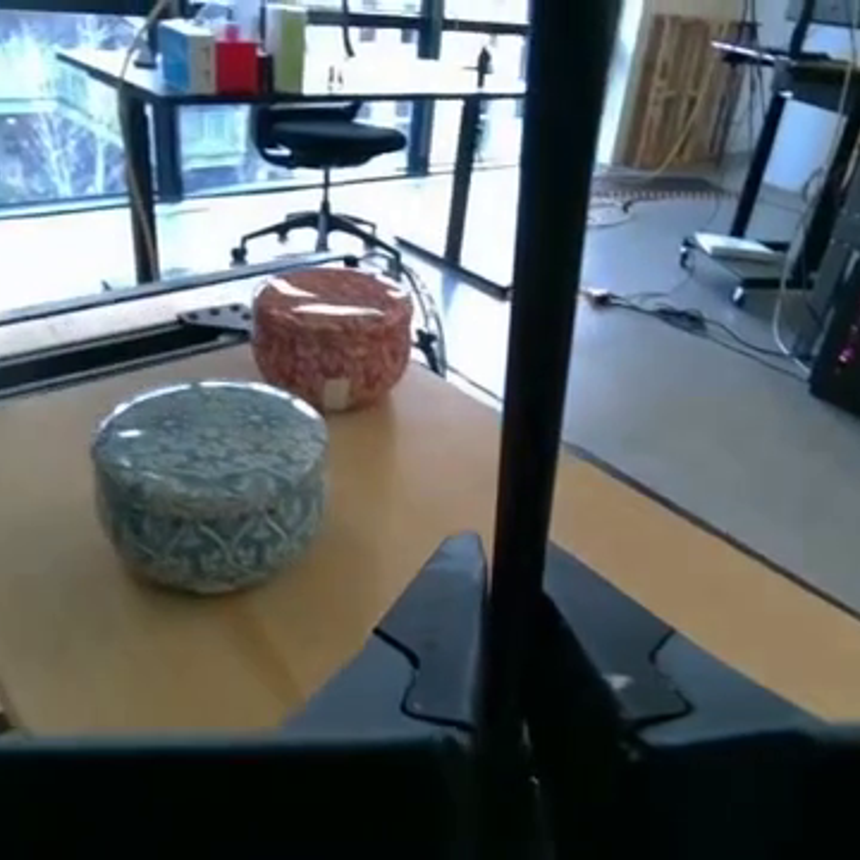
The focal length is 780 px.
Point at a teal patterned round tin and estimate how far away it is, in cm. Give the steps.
Location: (211, 445)
Edges: (96, 487), (326, 487)
Size in pixels = 326 - 96 = 230 px
True size ~ 5.8 cm
Depth = focal length * true size / size in pixels = 780 * 5.8 / 230 = 19.7 cm
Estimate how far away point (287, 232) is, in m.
3.367
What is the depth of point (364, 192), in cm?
393.3
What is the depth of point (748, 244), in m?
3.368
